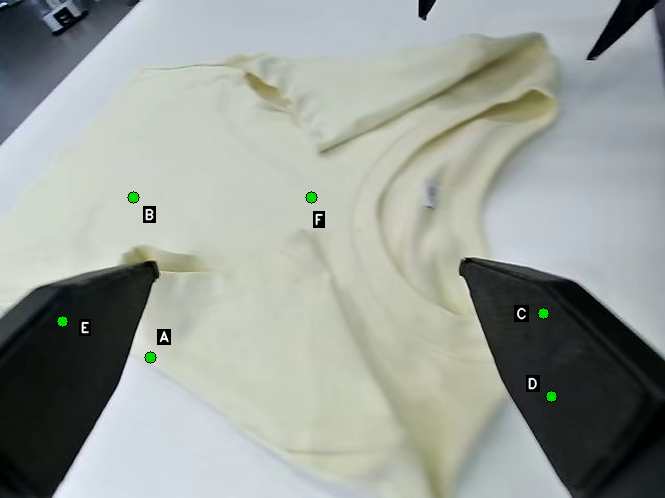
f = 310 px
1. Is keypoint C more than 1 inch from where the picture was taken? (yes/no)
Yes.
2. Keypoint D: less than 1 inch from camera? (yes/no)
No.
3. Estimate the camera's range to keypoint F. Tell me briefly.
9.7 inches from the camera.
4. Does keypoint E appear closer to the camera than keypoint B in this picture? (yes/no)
Yes.
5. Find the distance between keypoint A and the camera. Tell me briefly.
Maybe 8.5 inches.
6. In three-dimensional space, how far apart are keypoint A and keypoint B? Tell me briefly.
Roughly 6.7 inches in a straight line.
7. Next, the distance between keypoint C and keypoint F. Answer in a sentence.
They're about 7.9 inches apart.
